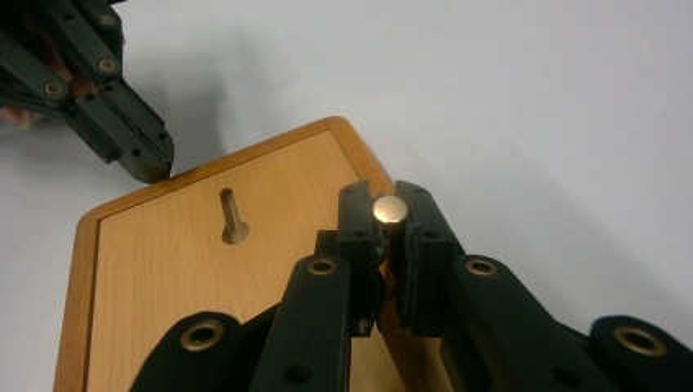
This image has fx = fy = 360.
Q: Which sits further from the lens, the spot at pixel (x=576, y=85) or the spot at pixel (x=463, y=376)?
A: spot at pixel (x=576, y=85)
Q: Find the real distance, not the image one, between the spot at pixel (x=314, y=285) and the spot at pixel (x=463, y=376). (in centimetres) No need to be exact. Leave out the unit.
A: 3
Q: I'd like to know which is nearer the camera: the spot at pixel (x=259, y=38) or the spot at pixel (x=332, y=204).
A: spot at pixel (x=332, y=204)
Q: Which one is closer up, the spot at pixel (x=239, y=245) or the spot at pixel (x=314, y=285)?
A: spot at pixel (x=314, y=285)
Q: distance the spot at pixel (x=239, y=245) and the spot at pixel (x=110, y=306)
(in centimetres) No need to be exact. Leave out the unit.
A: 4
